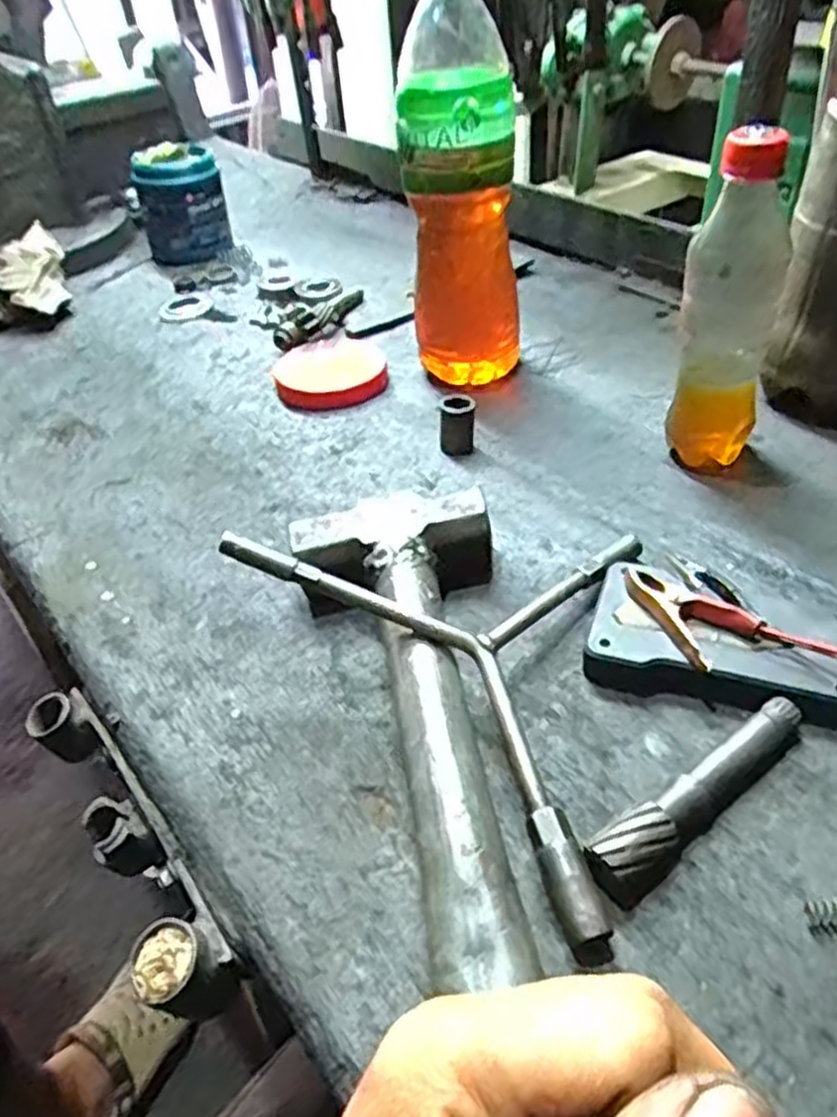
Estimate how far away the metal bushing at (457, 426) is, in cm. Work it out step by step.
Endpoints: (457, 395), (457, 458)
Real span: about 4.3 cm
Span in the image = 458 - 395 = 63 px
Focal length: about 780 px
Distance = focal length * real span / span in the image = 780 * 4.3 / 63 = 53.2 cm
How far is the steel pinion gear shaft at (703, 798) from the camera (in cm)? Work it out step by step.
Endpoints: (599, 883), (799, 711)
Real span: about 10.9 cm
Span in the image = sqrt((799 - 599)^2 + (883 - 711)^2) = 264 px
Distance = focal length * real span / span in the image = 780 * 10.9 / 264 = 32.2 cm
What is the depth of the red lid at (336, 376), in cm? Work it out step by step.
Endpoints: (271, 372), (388, 372)
Real span: about 9.3 cm
Span in the image = 388 - 271 = 117 px
Distance = focal length * real span / span in the image = 780 * 9.3 / 117 = 62.0 cm
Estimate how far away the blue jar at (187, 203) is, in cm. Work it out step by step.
Endpoints: (165, 141), (200, 263)
Real span: about 13.6 cm
Span in the image = sqrt((200 - 165)^2 + (263 - 141)^2) = 127 px
Distance = focal length * real span / span in the image = 780 * 13.6 / 127 = 83.5 cm
